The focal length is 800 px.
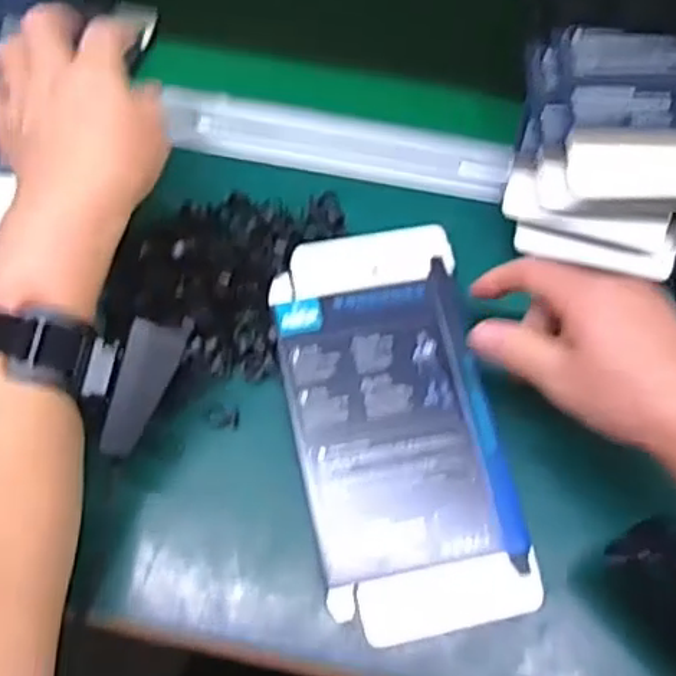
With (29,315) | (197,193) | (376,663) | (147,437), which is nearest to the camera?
(29,315)

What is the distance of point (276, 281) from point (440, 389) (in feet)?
0.370

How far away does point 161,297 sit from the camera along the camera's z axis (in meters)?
0.464

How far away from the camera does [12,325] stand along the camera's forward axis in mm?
365

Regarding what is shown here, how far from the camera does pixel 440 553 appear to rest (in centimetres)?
41.8

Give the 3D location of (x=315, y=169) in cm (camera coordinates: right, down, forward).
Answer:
(-1.4, -11.2, 53.1)

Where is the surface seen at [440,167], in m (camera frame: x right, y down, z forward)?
(0.069, -0.114, 0.532)

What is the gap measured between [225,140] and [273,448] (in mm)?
220

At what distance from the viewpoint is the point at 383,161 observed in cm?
53.8

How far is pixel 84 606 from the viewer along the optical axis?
16.37 inches

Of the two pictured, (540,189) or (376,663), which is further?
(540,189)

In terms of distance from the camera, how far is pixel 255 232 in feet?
1.600

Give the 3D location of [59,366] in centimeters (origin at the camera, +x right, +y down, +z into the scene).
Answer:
(-12.7, 1.3, 37.1)

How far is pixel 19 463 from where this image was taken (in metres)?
0.354

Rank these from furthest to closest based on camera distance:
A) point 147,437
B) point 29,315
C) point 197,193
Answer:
point 197,193
point 147,437
point 29,315

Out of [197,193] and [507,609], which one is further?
[197,193]

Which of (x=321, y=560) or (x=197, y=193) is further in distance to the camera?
(x=197, y=193)

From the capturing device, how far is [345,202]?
0.514 meters

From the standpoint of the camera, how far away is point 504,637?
40.6cm

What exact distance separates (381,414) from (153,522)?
135mm

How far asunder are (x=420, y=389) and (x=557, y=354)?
0.095 meters

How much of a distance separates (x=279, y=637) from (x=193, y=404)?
134 millimetres

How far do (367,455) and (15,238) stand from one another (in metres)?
0.208
